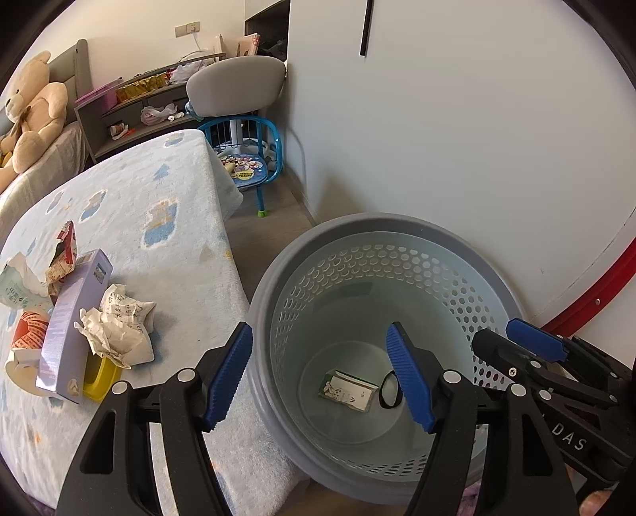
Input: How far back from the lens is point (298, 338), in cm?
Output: 29.2 cm.
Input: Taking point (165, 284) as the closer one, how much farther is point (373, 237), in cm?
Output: 5.3 cm.
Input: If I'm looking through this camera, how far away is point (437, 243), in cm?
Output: 25.1 cm.
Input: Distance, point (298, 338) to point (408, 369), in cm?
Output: 21.9 cm.
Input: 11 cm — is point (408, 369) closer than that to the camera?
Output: Yes.
